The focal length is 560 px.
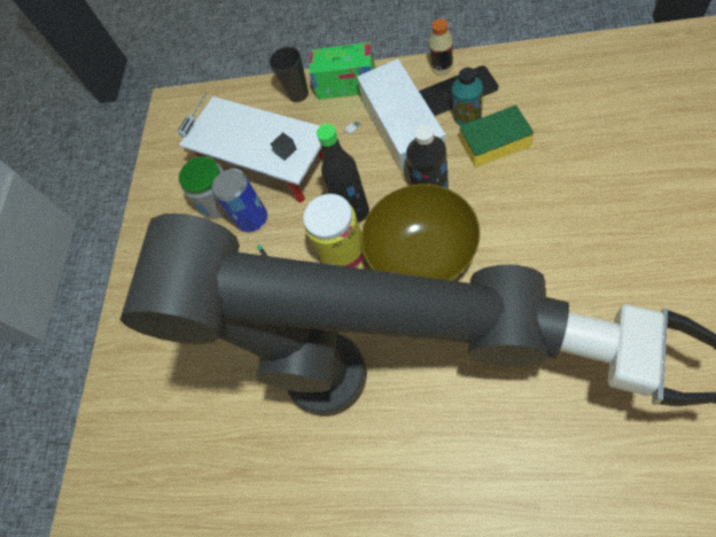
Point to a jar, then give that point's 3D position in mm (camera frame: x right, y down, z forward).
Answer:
(334, 231), at (-37, -59, 877)

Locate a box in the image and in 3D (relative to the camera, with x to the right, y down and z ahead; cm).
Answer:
(396, 108), at (7.2, -30.2, 104.5)

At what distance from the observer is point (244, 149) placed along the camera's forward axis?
3.441 ft

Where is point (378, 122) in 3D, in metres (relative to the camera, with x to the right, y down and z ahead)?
(0.039, -0.286, 1.085)

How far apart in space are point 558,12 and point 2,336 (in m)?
2.393

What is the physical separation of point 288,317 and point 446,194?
0.452m

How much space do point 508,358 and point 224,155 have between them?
646 millimetres

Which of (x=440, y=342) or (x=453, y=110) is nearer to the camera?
(x=440, y=342)

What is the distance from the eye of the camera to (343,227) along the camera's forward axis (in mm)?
879

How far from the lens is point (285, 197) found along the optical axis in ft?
3.573

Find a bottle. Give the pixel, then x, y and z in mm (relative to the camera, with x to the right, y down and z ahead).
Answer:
[427, 158], at (115, -182, 922)

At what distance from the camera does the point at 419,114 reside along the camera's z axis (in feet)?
3.378

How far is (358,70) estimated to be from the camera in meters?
1.108

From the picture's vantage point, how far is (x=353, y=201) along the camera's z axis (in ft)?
3.180

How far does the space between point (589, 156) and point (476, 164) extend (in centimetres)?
20.0

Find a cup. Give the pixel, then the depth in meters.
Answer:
[290, 76], 1.115 meters

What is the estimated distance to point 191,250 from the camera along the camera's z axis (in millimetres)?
561

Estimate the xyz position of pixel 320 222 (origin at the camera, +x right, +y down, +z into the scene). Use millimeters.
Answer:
(-60, -75, 890)

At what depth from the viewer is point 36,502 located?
1.714 m
